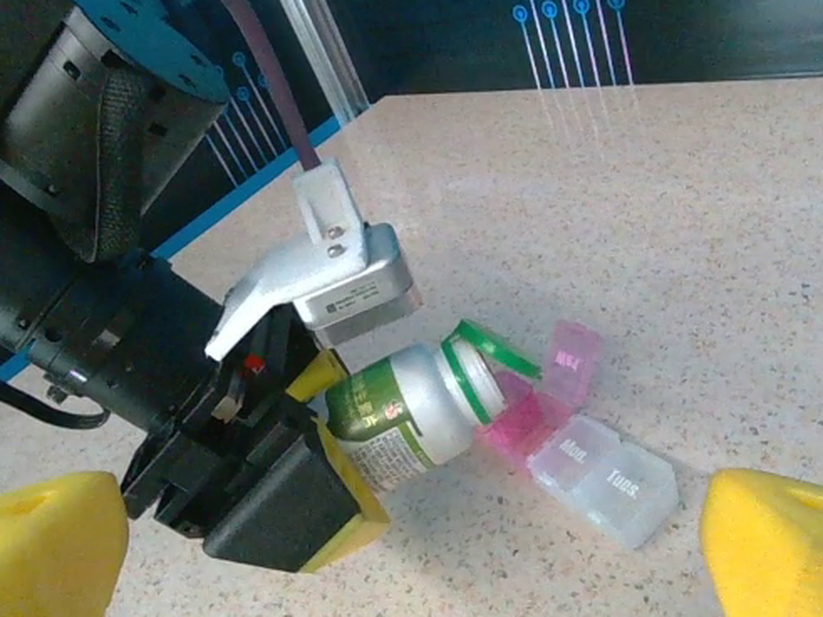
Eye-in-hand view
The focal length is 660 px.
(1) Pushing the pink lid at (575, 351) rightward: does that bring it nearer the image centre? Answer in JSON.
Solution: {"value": "no"}
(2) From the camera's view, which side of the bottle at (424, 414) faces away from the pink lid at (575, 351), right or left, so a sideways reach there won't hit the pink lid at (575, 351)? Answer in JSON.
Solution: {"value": "left"}
